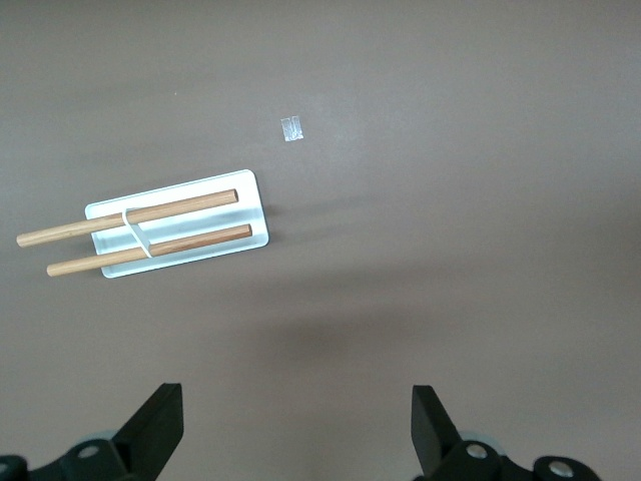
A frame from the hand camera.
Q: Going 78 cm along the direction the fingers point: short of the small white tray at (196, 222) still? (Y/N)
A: N
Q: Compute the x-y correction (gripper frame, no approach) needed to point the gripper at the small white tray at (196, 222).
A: left: 16.5 cm, then up: 6.0 cm
